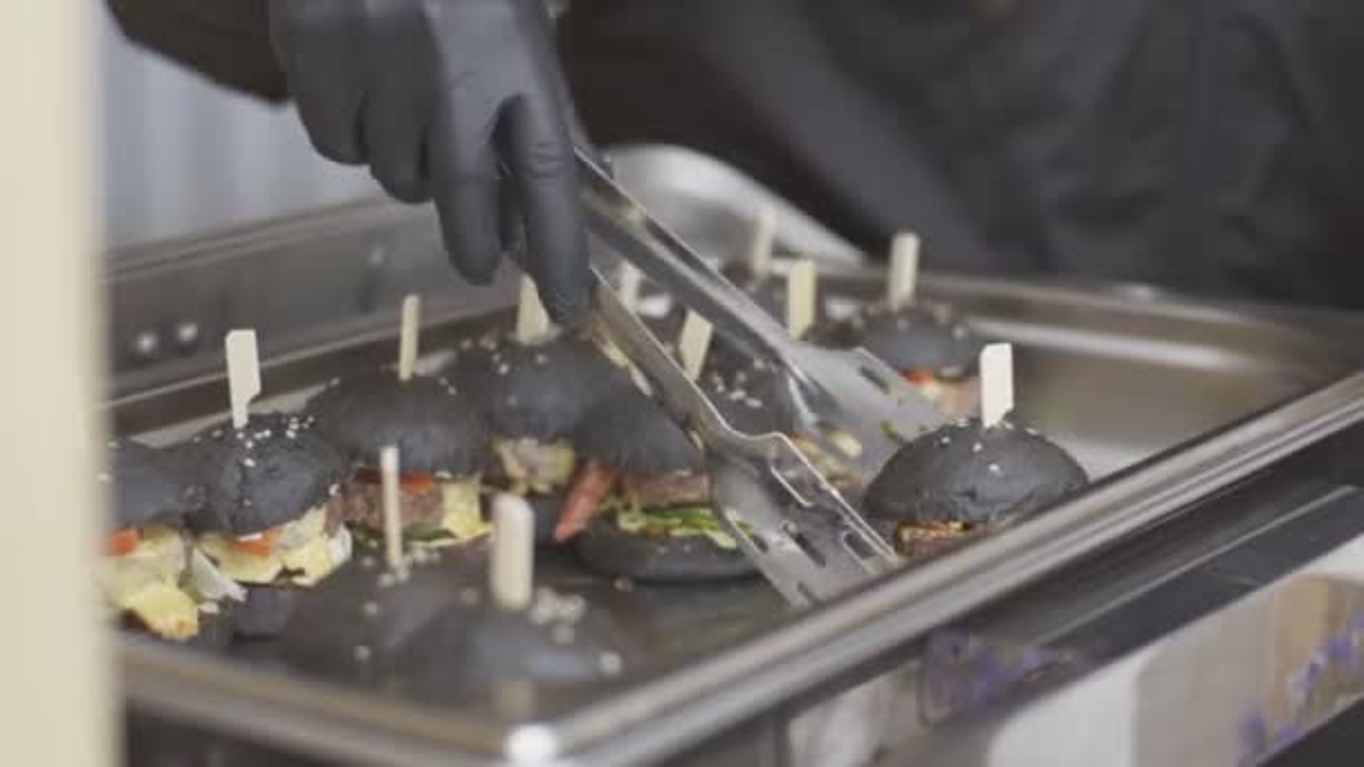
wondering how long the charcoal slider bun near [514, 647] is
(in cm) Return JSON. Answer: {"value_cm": 5.8}
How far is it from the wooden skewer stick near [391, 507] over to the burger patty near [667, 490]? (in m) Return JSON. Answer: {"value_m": 0.245}
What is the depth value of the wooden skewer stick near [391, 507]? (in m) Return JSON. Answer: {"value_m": 0.994}
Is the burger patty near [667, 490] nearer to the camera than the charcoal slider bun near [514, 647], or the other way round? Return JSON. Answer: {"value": "charcoal slider bun"}
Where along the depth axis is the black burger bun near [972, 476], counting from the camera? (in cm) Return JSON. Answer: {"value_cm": 113.0}
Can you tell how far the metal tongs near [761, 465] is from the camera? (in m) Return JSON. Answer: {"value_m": 1.079}
